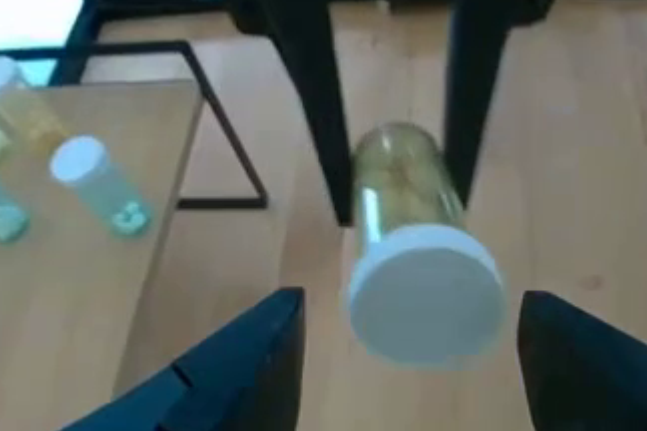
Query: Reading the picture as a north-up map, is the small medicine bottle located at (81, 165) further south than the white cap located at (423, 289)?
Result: no
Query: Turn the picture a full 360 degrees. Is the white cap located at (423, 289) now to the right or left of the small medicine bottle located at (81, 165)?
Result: right
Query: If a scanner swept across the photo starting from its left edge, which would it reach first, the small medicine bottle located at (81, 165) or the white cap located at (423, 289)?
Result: the small medicine bottle
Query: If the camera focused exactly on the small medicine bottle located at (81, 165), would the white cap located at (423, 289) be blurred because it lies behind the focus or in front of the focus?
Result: in front of the focus
